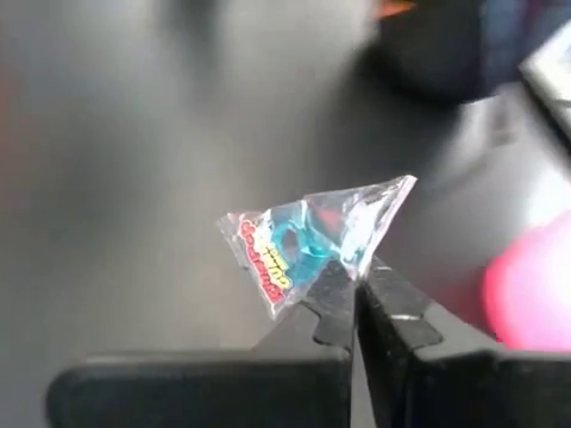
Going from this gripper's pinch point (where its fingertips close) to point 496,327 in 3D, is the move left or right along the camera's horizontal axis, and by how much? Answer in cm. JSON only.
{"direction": "right", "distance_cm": 12.3}

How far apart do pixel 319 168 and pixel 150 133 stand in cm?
11.5

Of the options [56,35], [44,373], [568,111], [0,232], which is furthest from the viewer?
[568,111]

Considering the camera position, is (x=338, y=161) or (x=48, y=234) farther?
(x=338, y=161)

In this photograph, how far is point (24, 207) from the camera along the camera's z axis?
206mm

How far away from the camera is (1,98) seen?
9.29 inches

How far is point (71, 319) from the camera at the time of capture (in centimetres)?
18.5

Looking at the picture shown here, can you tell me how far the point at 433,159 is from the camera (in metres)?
0.321

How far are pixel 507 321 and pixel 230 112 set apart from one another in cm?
24.2

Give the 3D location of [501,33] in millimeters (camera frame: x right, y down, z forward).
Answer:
(155, -130, 266)

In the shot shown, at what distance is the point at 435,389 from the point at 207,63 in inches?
11.71

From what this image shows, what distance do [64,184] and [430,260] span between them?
0.754ft

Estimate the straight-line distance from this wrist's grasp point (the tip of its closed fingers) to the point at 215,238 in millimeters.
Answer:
132

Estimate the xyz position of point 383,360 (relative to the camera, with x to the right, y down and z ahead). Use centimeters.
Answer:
(2.0, 2.9, 7.6)

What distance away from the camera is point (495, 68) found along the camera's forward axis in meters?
0.290

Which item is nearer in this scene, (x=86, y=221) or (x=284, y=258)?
(x=284, y=258)

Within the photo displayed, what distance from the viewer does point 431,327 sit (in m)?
0.064

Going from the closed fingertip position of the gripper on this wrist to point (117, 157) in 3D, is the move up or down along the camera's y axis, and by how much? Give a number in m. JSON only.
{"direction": "up", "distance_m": 0.051}

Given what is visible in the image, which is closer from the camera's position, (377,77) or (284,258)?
(284,258)

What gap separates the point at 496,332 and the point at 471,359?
0.239 m

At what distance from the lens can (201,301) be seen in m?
0.205

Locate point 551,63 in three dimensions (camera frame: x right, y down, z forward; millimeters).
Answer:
(1828, -1035, 2515)

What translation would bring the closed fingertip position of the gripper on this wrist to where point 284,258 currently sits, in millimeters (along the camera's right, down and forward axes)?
(-18, -3, 19)

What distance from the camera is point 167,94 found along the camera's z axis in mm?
274

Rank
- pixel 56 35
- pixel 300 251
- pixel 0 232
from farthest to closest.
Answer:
pixel 56 35 > pixel 0 232 > pixel 300 251

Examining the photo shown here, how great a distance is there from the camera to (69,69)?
261 millimetres

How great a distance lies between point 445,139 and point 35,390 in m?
0.335
